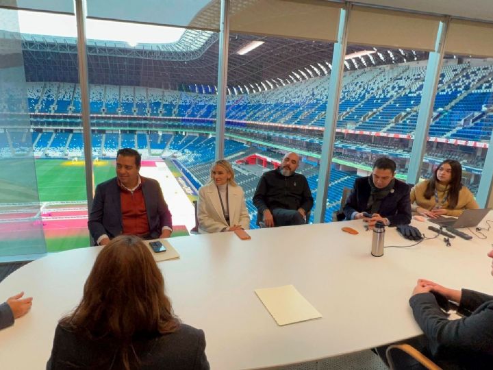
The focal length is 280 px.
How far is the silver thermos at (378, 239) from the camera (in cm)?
182.7
